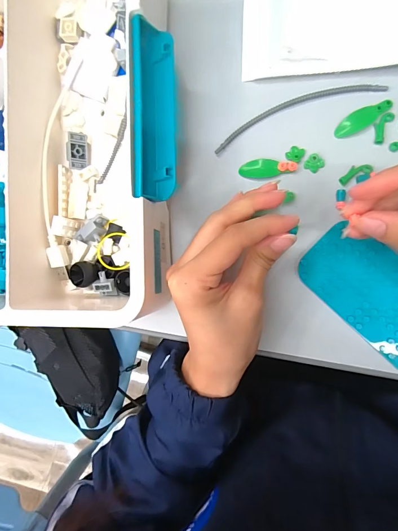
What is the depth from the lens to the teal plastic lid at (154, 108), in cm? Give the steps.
Opposite edges: (153, 26), (155, 202)
Actual size across the view ≈ 12.6 cm
Size in the image = √((155 − 153)² + (202 − 26)²) = 176 px
Focal length ≈ 320 px
Distance from the camera = focal length × actual size ÷ size in the image = 320 × 12.6 ÷ 176 = 22.9 cm
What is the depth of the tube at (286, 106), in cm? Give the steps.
Opposite edges: (215, 150), (386, 85)
Actual size across the view ≈ 15.4 cm
Size in the image = √((386 − 215)² + (150 − 85)²) = 183 px
Distance from the camera = focal length × actual size ÷ size in the image = 320 × 15.4 ÷ 183 = 26.9 cm
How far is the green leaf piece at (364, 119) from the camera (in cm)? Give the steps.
Opposite edges: (334, 136), (392, 102)
Actual size across the view ≈ 5.4 cm
Size in the image = √((392 − 334)² + (136 − 102)²) = 67 px
Distance from the camera = focal length × actual size ÷ size in the image = 320 × 5.4 ÷ 67 = 25.8 cm
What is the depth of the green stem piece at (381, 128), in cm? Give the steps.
Opposite edges: (389, 111), (374, 144)
Actual size across the view ≈ 2.8 cm
Size in the image = √((389 − 374)² + (144 − 111)²) = 36 px
Distance from the camera = focal length × actual size ÷ size in the image = 320 × 2.8 ÷ 36 = 24.9 cm
